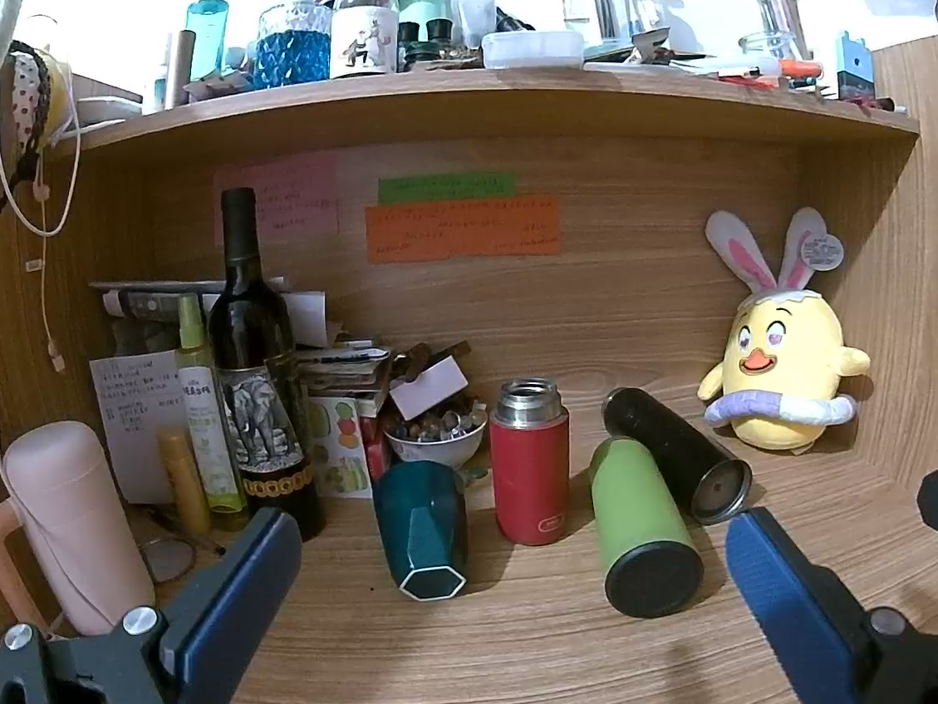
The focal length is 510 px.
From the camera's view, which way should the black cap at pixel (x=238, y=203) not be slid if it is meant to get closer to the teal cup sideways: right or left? Left
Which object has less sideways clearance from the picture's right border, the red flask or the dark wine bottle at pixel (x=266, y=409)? The red flask
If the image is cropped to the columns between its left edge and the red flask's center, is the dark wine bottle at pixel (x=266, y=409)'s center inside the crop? Yes
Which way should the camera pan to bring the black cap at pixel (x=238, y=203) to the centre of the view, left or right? Left
